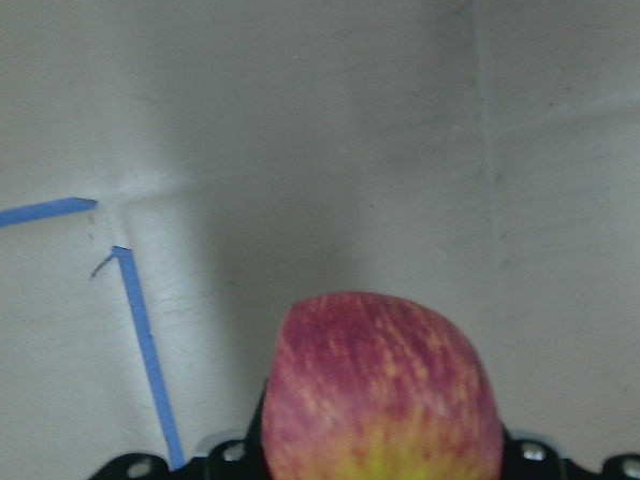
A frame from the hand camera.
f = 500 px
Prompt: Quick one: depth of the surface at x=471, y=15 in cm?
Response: It's roughly 25.4 cm from the lens.

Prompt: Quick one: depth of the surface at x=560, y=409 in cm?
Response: It's roughly 30.9 cm from the lens.

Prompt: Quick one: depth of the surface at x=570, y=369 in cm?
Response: It's roughly 30.3 cm from the lens.

